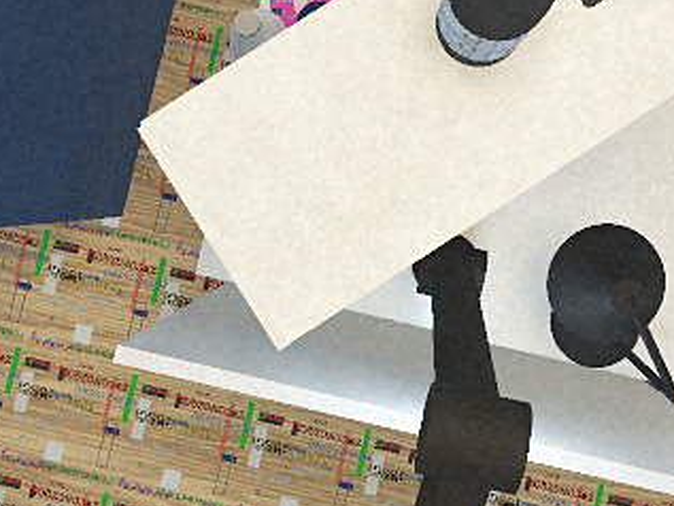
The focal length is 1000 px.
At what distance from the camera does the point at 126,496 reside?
7.739 ft

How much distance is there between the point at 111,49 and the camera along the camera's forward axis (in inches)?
75.20

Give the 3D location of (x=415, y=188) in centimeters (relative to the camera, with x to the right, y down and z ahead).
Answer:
(6.9, -5.7, 87.5)

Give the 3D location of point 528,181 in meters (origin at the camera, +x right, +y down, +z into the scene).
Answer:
(0.168, -0.062, 0.870)

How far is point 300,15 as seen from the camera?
1.41 metres

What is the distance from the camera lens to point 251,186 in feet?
2.89

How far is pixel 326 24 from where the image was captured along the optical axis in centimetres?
87.0

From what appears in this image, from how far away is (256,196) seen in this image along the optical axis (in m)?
0.88

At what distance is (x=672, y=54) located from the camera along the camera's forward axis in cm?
85.8

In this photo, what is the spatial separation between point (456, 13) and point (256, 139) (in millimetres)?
243

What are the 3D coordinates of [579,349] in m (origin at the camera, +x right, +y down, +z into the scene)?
(0.352, 0.140, 1.456)

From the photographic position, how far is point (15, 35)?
144.5 centimetres

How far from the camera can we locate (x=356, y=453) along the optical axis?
233.1cm
